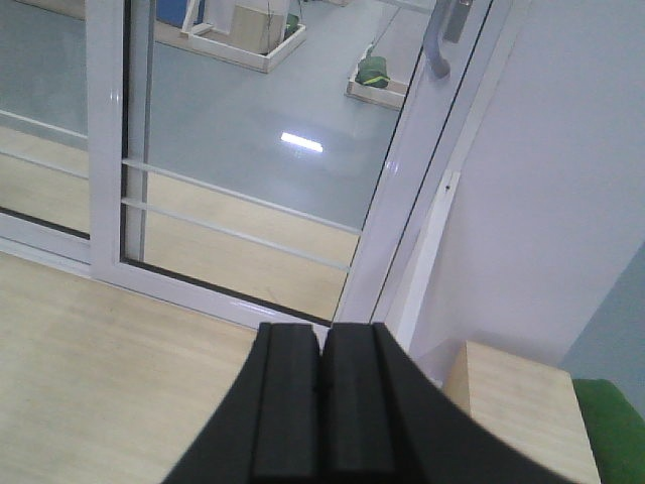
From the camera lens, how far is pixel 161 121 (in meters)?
1.12

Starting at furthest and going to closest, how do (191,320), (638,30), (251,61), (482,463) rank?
(191,320) → (251,61) → (638,30) → (482,463)

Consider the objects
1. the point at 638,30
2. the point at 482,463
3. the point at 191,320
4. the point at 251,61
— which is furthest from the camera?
the point at 191,320

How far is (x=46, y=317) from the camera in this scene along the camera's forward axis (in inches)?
45.87

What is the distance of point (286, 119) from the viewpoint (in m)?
1.06

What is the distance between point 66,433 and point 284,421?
1.07m

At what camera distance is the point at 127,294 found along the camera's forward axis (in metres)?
1.28

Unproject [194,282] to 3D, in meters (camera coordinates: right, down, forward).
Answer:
(-0.314, 0.144, 1.263)

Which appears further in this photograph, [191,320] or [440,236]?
[191,320]

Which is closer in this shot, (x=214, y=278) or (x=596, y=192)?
(x=596, y=192)

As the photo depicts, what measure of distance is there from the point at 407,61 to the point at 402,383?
3.174 feet

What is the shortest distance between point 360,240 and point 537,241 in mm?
376

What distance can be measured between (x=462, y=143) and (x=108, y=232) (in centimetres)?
85.2

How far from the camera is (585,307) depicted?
1.10 metres

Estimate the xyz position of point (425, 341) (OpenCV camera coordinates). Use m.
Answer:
(0.262, 0.282, 1.216)

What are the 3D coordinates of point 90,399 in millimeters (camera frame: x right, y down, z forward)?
(-466, 356, 1032)

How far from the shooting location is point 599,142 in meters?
0.95

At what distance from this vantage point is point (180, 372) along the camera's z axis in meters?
1.13

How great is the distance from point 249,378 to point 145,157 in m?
1.14

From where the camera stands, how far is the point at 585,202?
1.00m

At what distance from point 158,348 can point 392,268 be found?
1.882ft

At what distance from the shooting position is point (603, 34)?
0.88 meters
